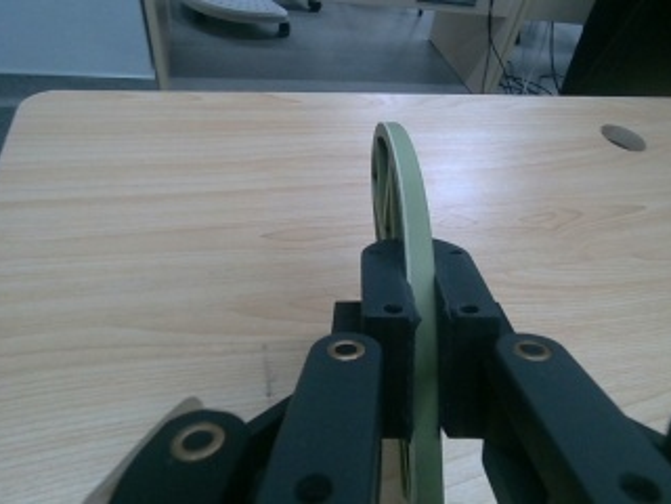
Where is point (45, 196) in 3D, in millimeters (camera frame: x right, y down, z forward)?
(-184, -35, 299)

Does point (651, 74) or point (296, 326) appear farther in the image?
point (651, 74)

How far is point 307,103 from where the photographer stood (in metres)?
0.418

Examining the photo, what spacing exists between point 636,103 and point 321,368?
616mm

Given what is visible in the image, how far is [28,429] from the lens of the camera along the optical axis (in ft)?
0.671

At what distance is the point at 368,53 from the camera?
1895 millimetres

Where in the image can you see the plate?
[403, 198]

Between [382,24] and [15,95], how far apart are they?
153.0 centimetres

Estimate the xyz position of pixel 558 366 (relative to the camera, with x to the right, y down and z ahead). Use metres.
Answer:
(0.034, 0.017, 0.066)

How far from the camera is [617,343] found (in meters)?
0.272

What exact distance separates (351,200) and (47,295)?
0.194m

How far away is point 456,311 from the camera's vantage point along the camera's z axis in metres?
0.078

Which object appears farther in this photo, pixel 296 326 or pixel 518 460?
pixel 296 326

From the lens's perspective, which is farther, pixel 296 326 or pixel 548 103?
pixel 548 103

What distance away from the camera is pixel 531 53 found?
2.053 m

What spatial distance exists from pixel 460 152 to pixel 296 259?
197 mm

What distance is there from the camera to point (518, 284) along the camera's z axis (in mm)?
296

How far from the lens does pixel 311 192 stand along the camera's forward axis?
0.334 m
